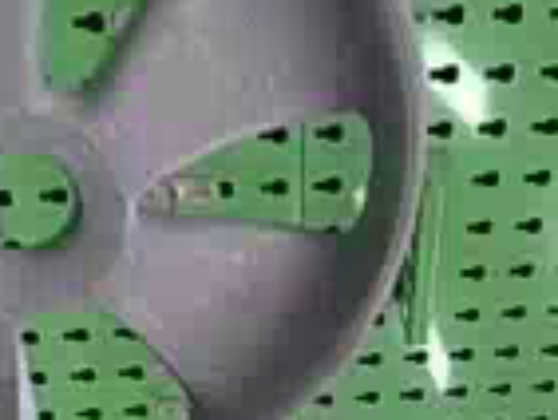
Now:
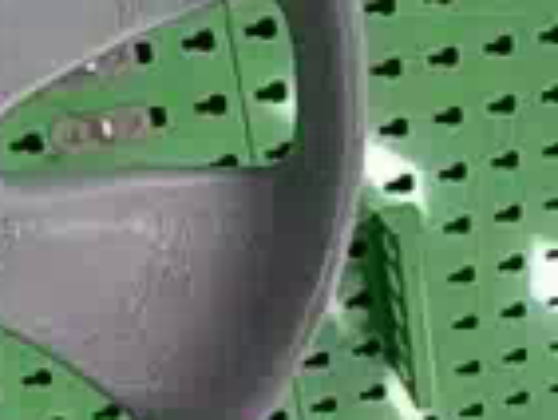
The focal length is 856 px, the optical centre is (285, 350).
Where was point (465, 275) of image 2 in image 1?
[482, 227]
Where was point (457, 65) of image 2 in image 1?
[519, 23]
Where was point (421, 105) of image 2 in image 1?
[476, 56]
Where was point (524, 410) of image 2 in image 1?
[511, 363]
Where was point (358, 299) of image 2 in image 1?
hidden
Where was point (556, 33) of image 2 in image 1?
out of view
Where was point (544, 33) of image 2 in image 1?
out of view
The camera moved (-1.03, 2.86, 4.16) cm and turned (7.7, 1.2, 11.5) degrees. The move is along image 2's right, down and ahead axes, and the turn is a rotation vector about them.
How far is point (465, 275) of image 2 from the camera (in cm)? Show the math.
Match in image 1: (482, 227)
Lens distortion: small
With the camera's turn undone = (482, 227) rotated by (-7.7, -1.2, -11.5) degrees = (444, 308)
Shift in y = 308 - 275 = 33 px
Pixels from centre = 308 - 350 = -42 px
Depth = (focal length * move down - pixels from centre * move ahead) / shift = (856 * 2.86 - (-42) * 4.16) / 33 = (2448.16 - (-174.72)) / 33 = 2622.88 / 33 = 79.5 cm
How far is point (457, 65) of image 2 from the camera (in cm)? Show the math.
Match in image 1: (519, 23)
Lens distortion: small
With the camera's turn undone = (519, 23) rotated by (-7.7, -1.2, -11.5) degrees = (435, 114)
Shift in y = 114 - 65 = 49 px
Pixels from centre = 114 - 350 = -236 px
Depth = (focal length * move down - pixels from centre * move ahead) / shift = (856 * 2.86 - (-236) * 4.16) / 49 = (2448.16 - (-981.76)) / 49 = 3429.92 / 49 = 70.0 cm
